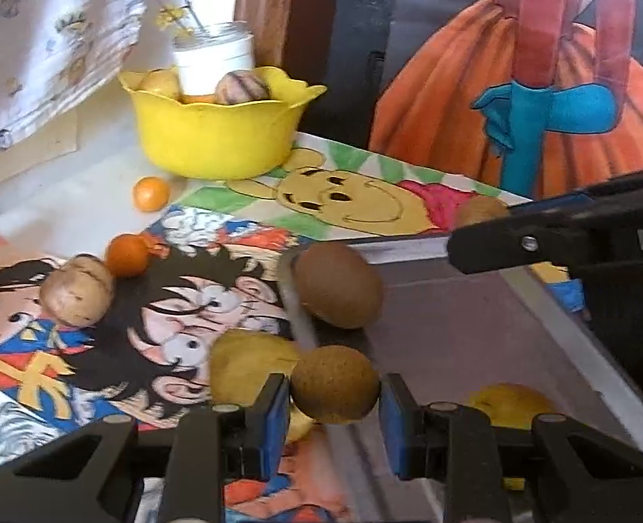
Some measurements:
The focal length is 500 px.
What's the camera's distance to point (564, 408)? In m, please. ~0.274 m
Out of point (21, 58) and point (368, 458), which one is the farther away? Point (21, 58)
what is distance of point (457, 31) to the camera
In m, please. ~0.729 m
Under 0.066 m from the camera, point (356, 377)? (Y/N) N
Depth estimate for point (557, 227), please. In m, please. ~0.148 m
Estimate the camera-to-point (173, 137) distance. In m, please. ~0.456 m
